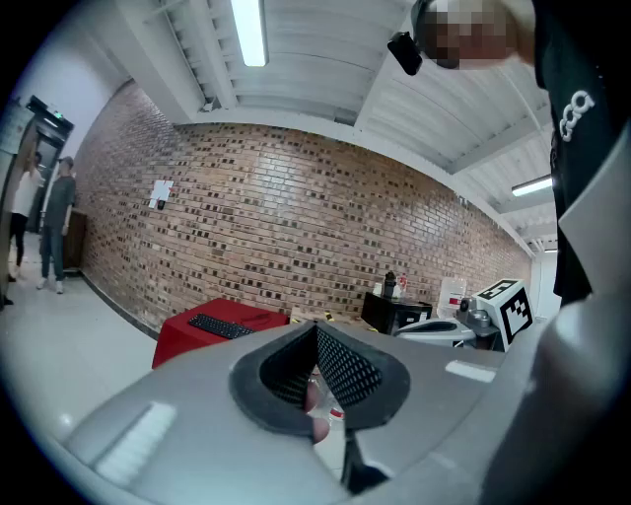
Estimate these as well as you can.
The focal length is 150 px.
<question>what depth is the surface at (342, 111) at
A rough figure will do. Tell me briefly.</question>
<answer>The z-distance from the camera to the surface at (342, 111) is 1.3 m.</answer>
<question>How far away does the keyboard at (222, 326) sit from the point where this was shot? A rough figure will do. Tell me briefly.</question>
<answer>Along the camera's viewing axis, the keyboard at (222, 326) is 0.7 m out.</answer>
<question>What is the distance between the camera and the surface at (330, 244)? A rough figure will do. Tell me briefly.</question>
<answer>In this image, the depth of the surface at (330, 244) is roughly 1.3 m.</answer>
